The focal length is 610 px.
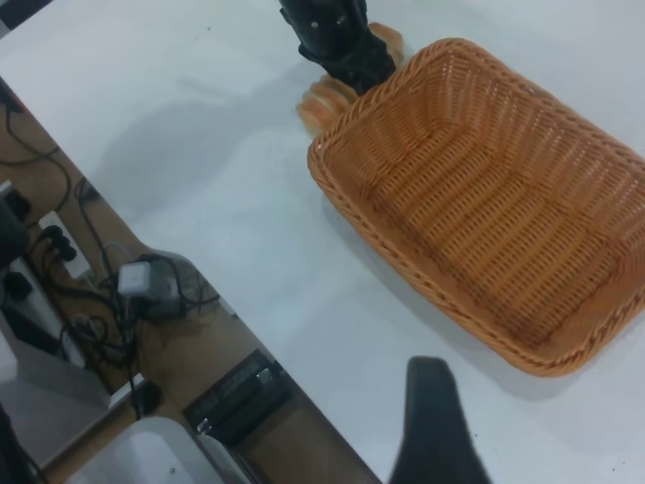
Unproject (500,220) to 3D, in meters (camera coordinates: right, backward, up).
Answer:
(0.172, -0.579, 0.025)

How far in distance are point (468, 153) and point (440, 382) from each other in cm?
53.3

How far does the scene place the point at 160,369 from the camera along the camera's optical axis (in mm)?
1499

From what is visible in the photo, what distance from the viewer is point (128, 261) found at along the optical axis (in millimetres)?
1628

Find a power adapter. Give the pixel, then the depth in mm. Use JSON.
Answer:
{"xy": [134, 278], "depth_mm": 1427}

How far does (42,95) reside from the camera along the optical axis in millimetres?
769

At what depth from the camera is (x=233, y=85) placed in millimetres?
717

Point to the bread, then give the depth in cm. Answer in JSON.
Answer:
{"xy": [317, 100], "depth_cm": 64.6}

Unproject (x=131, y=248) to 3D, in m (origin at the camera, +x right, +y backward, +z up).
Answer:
(-0.495, -1.640, -0.005)

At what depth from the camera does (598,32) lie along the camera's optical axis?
0.649m

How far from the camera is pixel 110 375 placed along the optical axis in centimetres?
149.7

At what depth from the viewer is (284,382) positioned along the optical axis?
139.5 cm

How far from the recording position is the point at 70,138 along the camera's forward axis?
73.3 cm

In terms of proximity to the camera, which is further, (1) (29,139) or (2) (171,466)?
(1) (29,139)

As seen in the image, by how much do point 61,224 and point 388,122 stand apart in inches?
53.25

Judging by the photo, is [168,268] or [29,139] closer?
[168,268]

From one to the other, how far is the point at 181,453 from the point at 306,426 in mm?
551

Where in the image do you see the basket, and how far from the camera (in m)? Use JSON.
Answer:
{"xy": [333, 187], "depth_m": 0.534}

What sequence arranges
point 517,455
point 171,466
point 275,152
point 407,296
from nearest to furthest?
point 517,455, point 407,296, point 275,152, point 171,466

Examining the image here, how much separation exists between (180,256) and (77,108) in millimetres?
255
